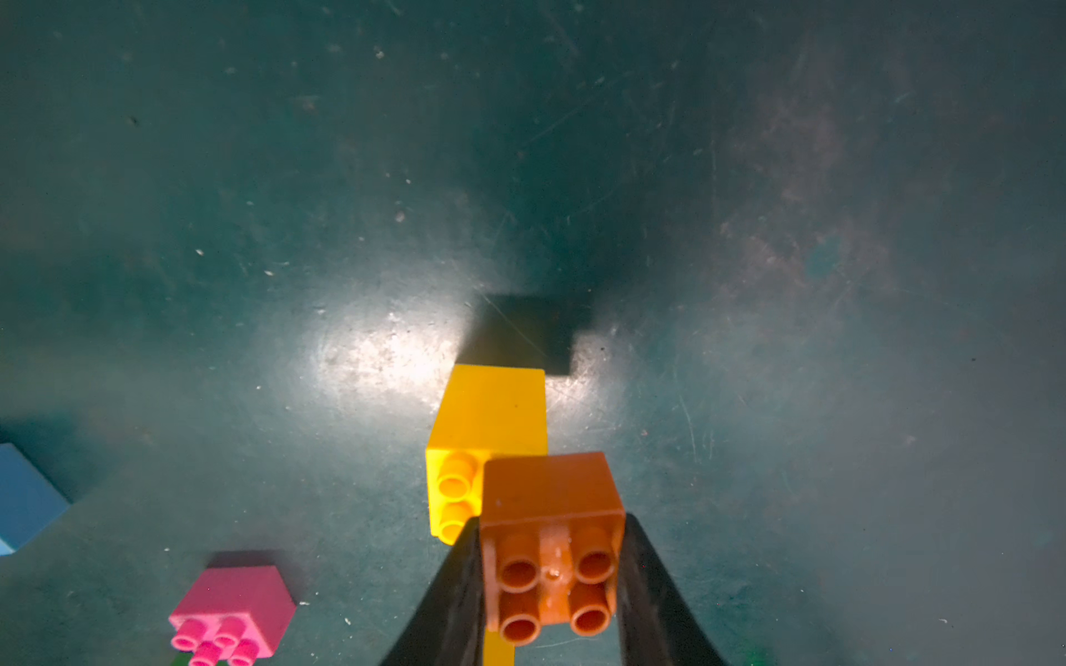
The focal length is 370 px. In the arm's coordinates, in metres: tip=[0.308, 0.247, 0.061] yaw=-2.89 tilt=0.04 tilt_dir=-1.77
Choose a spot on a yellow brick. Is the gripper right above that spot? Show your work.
Yellow brick: at (490, 424)
Spot straight below the gripper: (540, 541)
Error right in the image ≈ -0.013 m
Error up in the image ≈ 0.020 m
Image right, in the arm's axes = (cos(yaw), sin(yaw)) = (cos(-2.89), sin(-2.89)) = (-0.969, -0.249)
Image up, in the arm's axes = (-sin(yaw), cos(yaw)) = (0.249, -0.969)
Move = error right × image right + error up × image up = -0.013 × (-0.969, -0.249) + 0.020 × (0.249, -0.969) = (0.018, -0.016) m
New position = tip + move = (0.308, 0.247) + (0.018, -0.016) = (0.326, 0.231) m
Length of the move = √(0.018² + (-0.016)²) = 0.024 m
Lined up (within 0.02 m)? 0.024 ≥ 0.02, so no
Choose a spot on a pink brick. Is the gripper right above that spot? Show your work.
Pink brick: at (231, 618)
Spot straight below the gripper: (540, 541)
Error right in the image ≈ -0.127 m
Error up in the image ≈ -0.080 m
Image right, in the arm's axes = (cos(yaw), sin(yaw)) = (cos(-2.89), sin(-2.89)) = (-0.969, -0.249)
Image up, in the arm's axes = (-sin(yaw), cos(yaw)) = (0.249, -0.969)
Move = error right × image right + error up × image up = -0.127 × (-0.969, -0.249) + (-0.080) × (0.249, -0.969) = (0.103, 0.109) m
New position = tip + move = (0.308, 0.247) + (0.103, 0.109) = (0.411, 0.356) m
Length of the move = √(0.103² + 0.109²) = 0.150 m
Lined up (within 0.02 m)? 0.150 ≥ 0.02, so no
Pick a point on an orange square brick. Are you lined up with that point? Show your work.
Orange square brick: at (553, 514)
Spot straight below the gripper: (540, 541)
Error right in the image ≈ 0.002 m
Error up in the image ≈ 0.024 m
Image right, in the arm's axes = (cos(yaw), sin(yaw)) = (cos(-2.89), sin(-2.89)) = (-0.969, -0.249)
Image up, in the arm's axes = (-sin(yaw), cos(yaw)) = (0.249, -0.969)
Move = error right × image right + error up × image up = 0.002 × (-0.969, -0.249) + 0.024 × (0.249, -0.969) = (0.004, -0.024) m
New position = tip + move = (0.308, 0.247) + (0.004, -0.024) = (0.312, 0.223) m
Length of the move = √(0.004² + (-0.024)²) = 0.024 m
Lined up (within 0.02 m)? 0.024 ≥ 0.02, so no
